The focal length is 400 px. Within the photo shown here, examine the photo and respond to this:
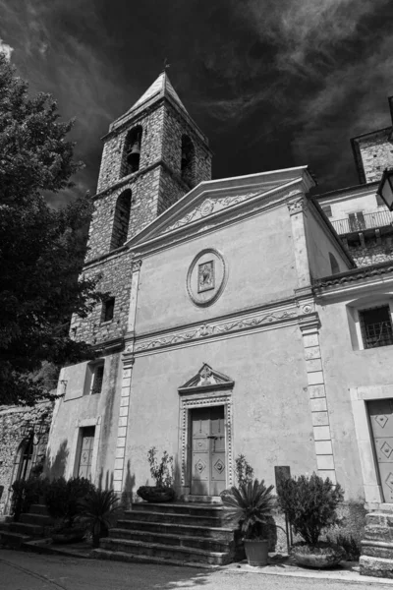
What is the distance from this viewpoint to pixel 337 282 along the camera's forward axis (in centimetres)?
1000

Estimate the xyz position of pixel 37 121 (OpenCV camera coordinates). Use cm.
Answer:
(-341, -373, 850)

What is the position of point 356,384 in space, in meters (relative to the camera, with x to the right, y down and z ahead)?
(3.61, 2.03, 8.95)

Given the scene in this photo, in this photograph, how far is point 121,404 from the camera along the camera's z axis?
42.4 feet

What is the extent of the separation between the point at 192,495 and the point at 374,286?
718 cm

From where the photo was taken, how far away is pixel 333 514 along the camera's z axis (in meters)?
7.62

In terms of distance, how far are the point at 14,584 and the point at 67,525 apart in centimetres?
516

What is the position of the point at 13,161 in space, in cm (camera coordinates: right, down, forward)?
(-326, -236, 703)

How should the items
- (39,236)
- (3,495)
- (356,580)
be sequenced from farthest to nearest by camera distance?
(3,495), (39,236), (356,580)

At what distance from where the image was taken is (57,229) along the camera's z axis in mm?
8578

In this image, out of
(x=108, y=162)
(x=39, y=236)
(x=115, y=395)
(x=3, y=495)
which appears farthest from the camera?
(x=108, y=162)

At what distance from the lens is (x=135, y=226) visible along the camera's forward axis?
18.4 metres

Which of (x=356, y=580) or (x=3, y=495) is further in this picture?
(x=3, y=495)

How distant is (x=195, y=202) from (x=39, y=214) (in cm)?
778

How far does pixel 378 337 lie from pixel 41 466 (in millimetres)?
12939

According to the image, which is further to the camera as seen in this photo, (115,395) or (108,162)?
(108,162)

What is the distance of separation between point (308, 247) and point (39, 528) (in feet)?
37.0

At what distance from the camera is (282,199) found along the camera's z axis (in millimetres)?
12172

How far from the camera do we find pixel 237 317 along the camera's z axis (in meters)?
11.6

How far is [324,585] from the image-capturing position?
19.2 feet

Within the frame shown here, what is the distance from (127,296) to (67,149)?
291 inches

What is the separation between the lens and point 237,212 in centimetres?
1321

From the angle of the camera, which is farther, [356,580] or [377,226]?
[377,226]
